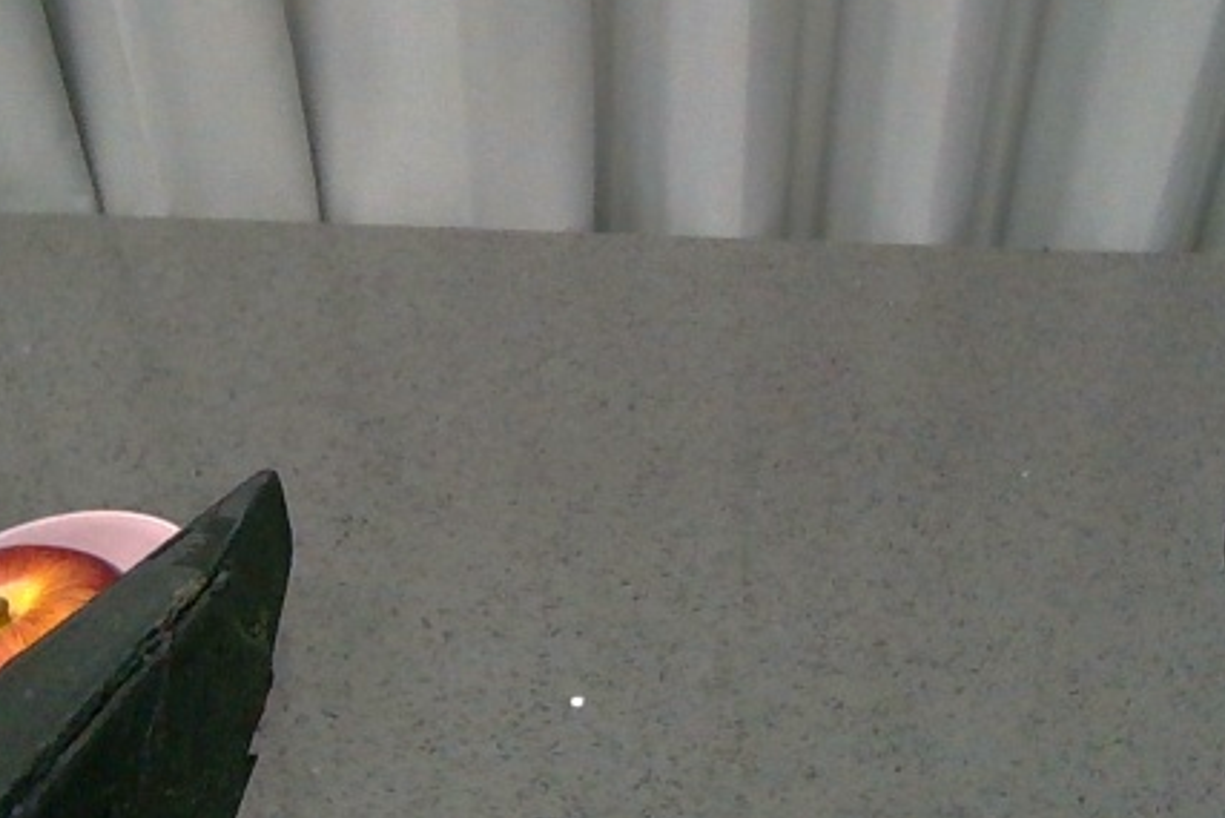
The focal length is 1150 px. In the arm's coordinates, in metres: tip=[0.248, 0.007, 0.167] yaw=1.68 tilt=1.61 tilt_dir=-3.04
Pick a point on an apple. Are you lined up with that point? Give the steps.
Apple: at (7, 595)
Going straight down, the gripper lands: below the picture
Offset right in the picture ≈ -0.222 m
Offset up in the picture ≈ 0.200 m
Picture right, in the arm's axes = (cos(yaw), sin(yaw)) = (cos(1.68), sin(1.68)) = (-0.109, 0.994)
Picture up, in the arm's axes = (-sin(yaw), cos(yaw)) = (-0.994, -0.109)
Move = offset right * picture right + offset up * picture up = -0.222 * (-0.109, 0.994) + 0.200 * (-0.994, -0.109) = (-0.175, -0.242) m
Goal = tip + move = (0.248, 0.007) + (-0.175, -0.242) = (0.073, -0.235) m
Length of the move = sqrt((-0.175)^2 + (-0.242)^2) = 0.299 m
Lined up (within 0.02 m)? 0.299 >= 0.02, so no
